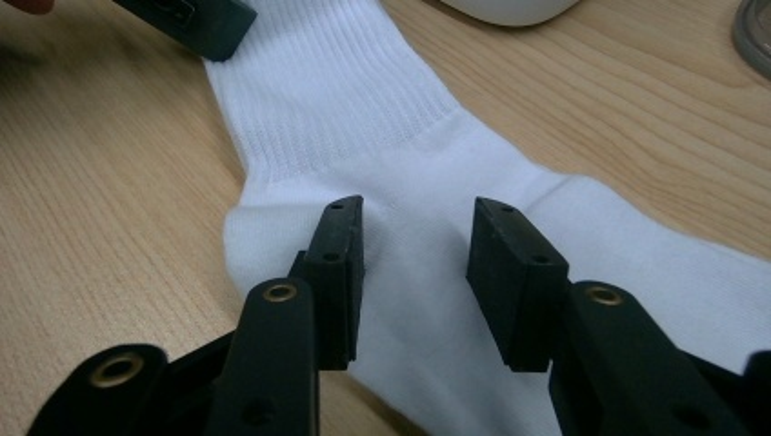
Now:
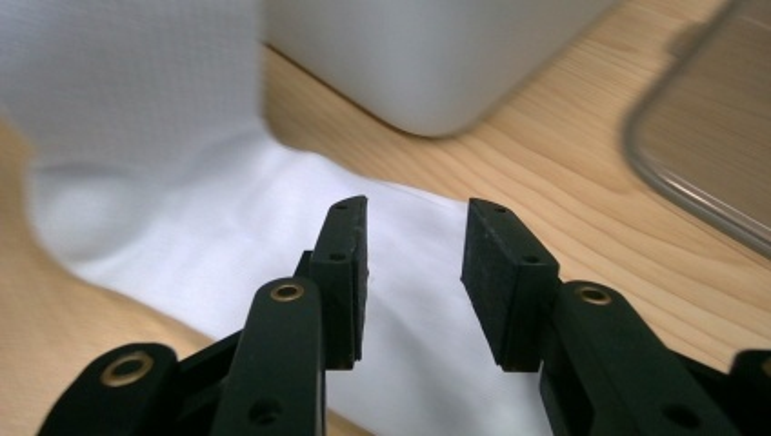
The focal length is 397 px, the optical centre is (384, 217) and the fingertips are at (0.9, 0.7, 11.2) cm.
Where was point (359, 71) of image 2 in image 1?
out of view
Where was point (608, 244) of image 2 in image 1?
[724, 136]
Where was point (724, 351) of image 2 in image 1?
out of view
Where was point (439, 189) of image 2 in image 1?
[524, 80]
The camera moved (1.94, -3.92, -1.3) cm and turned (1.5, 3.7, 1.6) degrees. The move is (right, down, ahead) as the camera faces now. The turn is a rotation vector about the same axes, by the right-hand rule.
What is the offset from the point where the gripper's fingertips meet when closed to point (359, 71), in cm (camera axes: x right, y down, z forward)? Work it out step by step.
Same point in image 1: out of view, so can't triangulate
Depth by eye ≈ 17.4 cm
Right of the camera = (x − centre x) × depth ÷ focal length = (359 − 384) × 17.4 ÷ 397 = -1.1 cm
Down from the camera = (y − centre y) × depth ÷ focal length = (71 − 217) × 17.4 ÷ 397 = -6.4 cm
Offset = (right, down, depth) − fingertips = (-1.1, -6.4, 17.4) − (0.9, 0.7, 11.2) = (-2.0, -7.1, 6.2) cm
Between the fingers? no
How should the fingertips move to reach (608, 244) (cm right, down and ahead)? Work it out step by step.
Same point in image 1: (724, 136)
Lens distortion: small
Without the rotation = (724, 136) rotated by (-1.5, -3.7, -1.6) degrees = (678, 142)
Parallax in y = 142 − 244 = -102 px
Pixels from centre = 142 − 217 = -75 px
Depth = (focal length × move down − pixels from centre × move ahead) ÷ parallax = (397 × (-3.92) − (-75) × (-1.3)) ÷ (-102) = (-1556.24 − 97.5) ÷ (-102) = -1653.74 ÷ (-102) = 16.2 cm
Right of the camera = (x − centre x) × depth ÷ focal length = (608 − 384) × 16.2 ÷ 397 = 9.1 cm
Down from the camera = (y − centre y) × depth ÷ focal length = (244 − 217) × 16.2 ÷ 397 = 1.1 cm
Offset = (right, down, depth) − fingertips = (9.1, 1.1, 16.2) − (0.9, 0.7, 11.2) = (8.2, 0.4, 5.0) cm
Between the fingers? no
